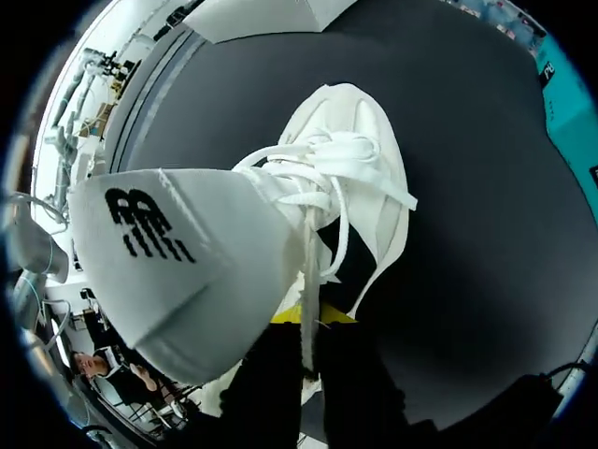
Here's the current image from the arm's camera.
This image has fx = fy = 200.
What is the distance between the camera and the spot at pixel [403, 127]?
roughly 183mm
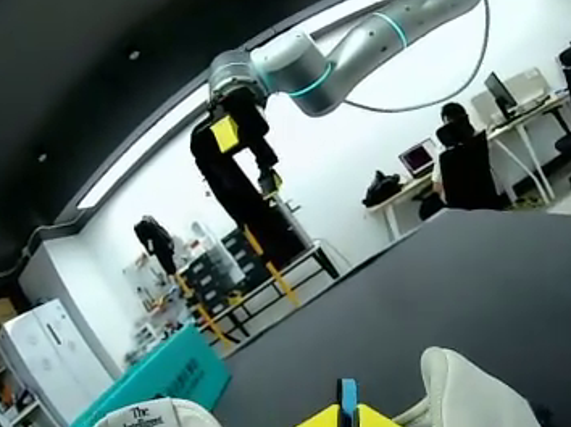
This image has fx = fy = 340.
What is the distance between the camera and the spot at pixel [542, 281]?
roughly 280mm
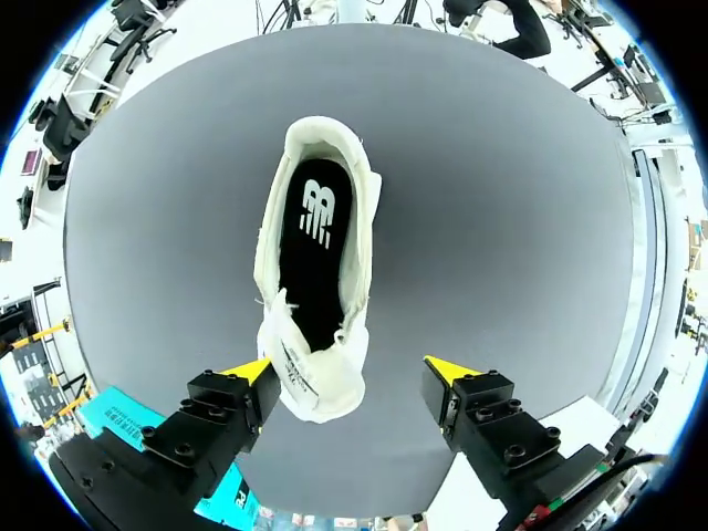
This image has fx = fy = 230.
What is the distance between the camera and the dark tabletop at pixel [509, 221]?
roughly 236mm
